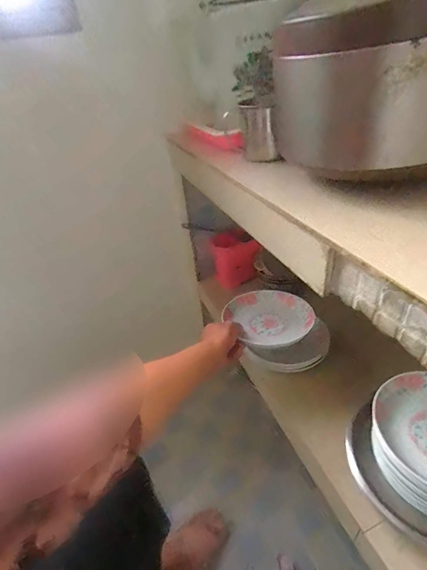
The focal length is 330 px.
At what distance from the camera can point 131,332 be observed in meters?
1.002

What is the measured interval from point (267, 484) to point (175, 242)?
2.266ft

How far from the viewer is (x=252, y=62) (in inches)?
22.99

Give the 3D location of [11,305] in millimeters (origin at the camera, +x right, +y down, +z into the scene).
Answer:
(-476, 49, 767)

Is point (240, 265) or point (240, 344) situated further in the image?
point (240, 265)

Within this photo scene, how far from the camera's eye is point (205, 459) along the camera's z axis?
931 mm

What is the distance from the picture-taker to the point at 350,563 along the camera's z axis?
26.67 inches

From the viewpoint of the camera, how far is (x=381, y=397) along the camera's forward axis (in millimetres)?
476

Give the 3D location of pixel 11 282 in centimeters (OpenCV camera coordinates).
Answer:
(-44.5, -0.5, 71.9)

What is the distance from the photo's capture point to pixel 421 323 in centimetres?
25.8

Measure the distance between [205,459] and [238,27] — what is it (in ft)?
3.300

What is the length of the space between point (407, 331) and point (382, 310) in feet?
0.093

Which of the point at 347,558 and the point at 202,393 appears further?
the point at 202,393

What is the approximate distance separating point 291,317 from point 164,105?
1.844ft

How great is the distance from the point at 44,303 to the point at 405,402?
79.0cm

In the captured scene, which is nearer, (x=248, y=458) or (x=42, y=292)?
(x=42, y=292)

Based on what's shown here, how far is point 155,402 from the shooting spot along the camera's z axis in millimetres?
426

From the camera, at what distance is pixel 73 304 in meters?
0.868

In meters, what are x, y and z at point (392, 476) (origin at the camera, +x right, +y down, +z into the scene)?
(0.235, 0.252, 0.429)

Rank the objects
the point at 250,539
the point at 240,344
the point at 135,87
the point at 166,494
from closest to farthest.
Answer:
the point at 240,344 → the point at 135,87 → the point at 250,539 → the point at 166,494

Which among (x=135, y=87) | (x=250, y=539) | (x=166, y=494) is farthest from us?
(x=166, y=494)

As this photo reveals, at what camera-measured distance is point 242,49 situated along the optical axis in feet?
1.844

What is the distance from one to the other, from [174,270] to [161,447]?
1.706ft
